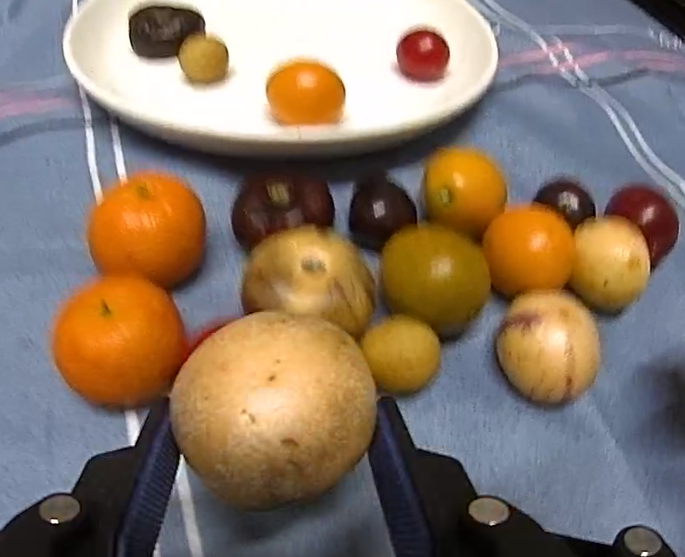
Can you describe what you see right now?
My gripper is at a round tan fruit or vegetable, with many other small orange, green, yellow and dark red ones on a blue cloth and a few more on a white plate.
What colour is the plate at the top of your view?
White
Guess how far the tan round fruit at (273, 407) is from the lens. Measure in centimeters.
9.9
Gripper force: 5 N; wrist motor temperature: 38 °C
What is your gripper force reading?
My gripper force reads 5 N.
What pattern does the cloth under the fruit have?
White and pink stripes
